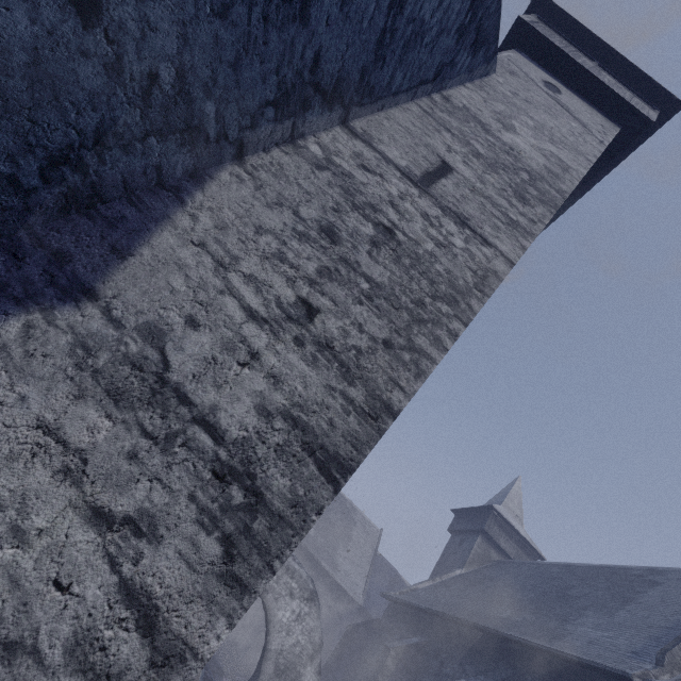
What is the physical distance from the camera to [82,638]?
4.53 feet

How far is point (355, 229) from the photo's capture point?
312 cm

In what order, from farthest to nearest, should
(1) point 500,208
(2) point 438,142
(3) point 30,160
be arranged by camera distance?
(2) point 438,142 → (1) point 500,208 → (3) point 30,160

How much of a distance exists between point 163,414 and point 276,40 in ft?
9.06

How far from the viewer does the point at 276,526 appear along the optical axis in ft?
5.86

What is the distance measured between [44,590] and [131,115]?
8.34ft

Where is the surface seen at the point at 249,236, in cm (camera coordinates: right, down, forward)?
(-71, -82, 268)

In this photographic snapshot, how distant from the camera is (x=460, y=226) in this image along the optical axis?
3.68m

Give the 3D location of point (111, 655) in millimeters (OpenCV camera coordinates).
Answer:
(-931, 1281, 1383)

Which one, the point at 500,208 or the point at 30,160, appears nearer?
the point at 30,160

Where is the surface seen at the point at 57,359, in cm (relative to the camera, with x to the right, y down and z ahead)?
(-153, 10, 184)

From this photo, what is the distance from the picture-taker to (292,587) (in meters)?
8.76

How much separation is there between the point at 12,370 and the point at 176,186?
1.70 meters

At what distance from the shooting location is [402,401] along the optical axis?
239cm

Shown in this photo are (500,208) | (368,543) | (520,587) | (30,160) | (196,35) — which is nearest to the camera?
(30,160)

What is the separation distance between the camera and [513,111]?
5.93 metres

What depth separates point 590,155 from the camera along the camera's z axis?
6.07m

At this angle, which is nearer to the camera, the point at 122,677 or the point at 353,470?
the point at 122,677

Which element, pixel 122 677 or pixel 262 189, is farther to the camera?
pixel 262 189

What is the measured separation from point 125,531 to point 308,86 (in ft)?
11.9

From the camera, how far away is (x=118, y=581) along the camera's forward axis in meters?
1.50

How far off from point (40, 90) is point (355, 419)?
2451mm

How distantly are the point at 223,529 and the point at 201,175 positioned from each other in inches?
104
